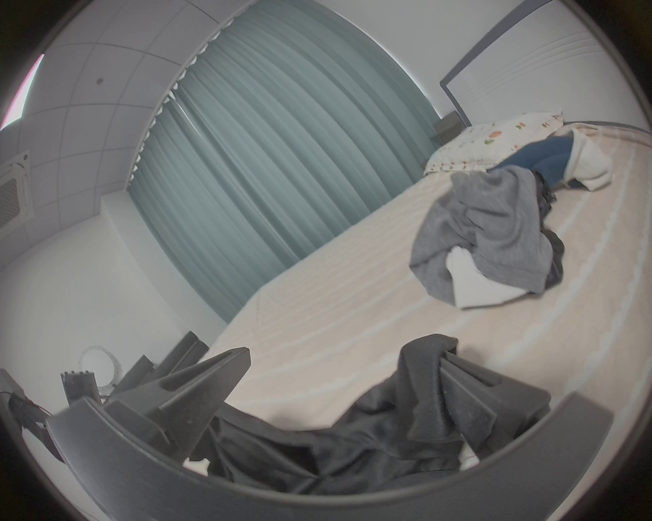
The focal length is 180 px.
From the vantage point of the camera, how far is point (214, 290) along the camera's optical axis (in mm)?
2055

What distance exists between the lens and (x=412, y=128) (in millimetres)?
1095

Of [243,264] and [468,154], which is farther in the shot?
[243,264]

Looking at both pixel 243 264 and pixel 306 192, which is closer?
pixel 306 192

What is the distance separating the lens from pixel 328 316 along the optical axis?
1.381 feet

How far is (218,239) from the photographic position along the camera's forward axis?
1.719 meters

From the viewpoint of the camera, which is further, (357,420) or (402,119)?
(402,119)

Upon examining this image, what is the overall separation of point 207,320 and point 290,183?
2134 mm

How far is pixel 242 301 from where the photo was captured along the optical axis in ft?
6.687

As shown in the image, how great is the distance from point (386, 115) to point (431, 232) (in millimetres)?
1371

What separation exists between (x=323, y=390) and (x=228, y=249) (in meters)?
1.862

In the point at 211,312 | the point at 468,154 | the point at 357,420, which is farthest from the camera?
the point at 211,312

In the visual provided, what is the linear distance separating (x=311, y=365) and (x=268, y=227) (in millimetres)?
1454

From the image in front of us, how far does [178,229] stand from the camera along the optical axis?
5.777ft

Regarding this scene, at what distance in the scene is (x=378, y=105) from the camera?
1.042 meters

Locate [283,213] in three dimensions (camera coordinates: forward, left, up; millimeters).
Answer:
(1496, 370, 420)

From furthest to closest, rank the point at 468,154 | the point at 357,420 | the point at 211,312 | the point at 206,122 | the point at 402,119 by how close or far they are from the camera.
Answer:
the point at 211,312, the point at 206,122, the point at 402,119, the point at 468,154, the point at 357,420

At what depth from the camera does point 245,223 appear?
1589mm

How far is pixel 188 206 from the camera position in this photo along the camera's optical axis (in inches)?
63.29

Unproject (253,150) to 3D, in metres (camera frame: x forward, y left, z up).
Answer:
(1.292, 0.615, 0.951)

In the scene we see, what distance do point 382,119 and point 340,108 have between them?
327mm

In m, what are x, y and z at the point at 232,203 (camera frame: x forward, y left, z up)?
(1.523, 0.889, 0.555)

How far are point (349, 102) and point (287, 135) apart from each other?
0.543m
